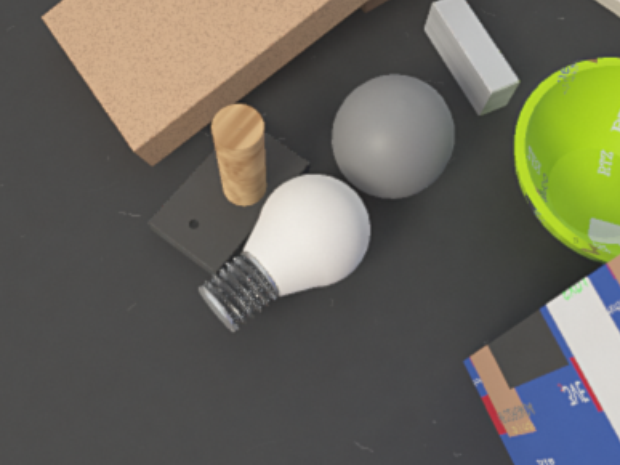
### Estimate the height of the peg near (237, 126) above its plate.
5.4 cm

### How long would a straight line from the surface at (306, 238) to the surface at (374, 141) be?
5.3 cm

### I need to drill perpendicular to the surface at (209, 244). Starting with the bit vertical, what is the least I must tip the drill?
0 degrees

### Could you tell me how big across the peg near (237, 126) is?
2.1 cm

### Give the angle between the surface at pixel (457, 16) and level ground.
0 degrees

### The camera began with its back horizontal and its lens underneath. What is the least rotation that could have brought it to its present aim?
22 degrees

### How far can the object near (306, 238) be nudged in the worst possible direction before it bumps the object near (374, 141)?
0.6 cm

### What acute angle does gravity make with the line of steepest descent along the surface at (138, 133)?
75 degrees

